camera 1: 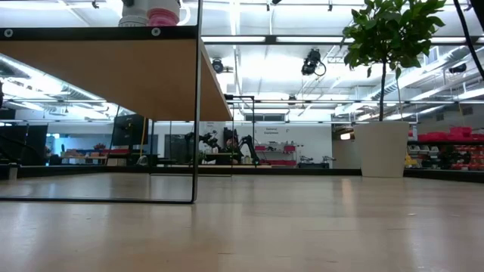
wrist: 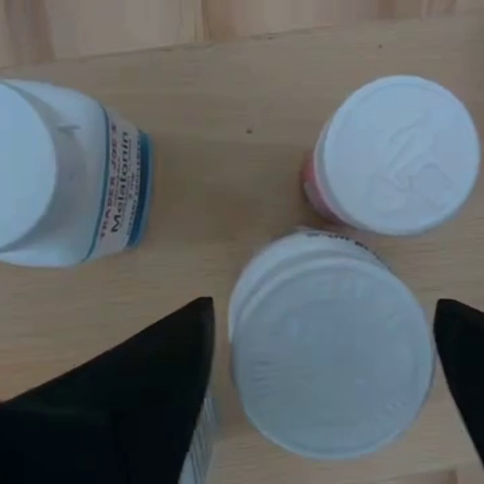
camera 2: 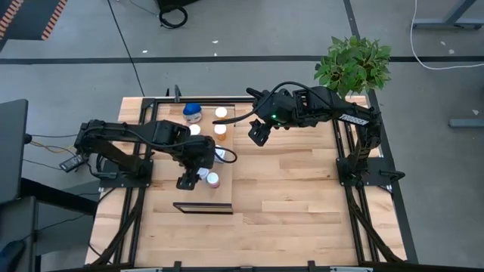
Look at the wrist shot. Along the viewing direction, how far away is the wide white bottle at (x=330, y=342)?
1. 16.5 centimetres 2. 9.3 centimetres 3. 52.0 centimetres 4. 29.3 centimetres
2. 9.3 centimetres
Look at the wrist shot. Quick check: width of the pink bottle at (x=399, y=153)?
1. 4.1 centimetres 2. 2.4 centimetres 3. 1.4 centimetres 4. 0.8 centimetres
1. 4.1 centimetres
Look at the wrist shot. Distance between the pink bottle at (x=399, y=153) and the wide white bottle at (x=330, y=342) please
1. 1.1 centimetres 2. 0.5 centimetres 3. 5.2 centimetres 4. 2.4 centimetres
3. 5.2 centimetres
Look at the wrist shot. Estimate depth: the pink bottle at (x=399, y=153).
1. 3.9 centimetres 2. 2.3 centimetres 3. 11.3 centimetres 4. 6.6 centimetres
3. 11.3 centimetres
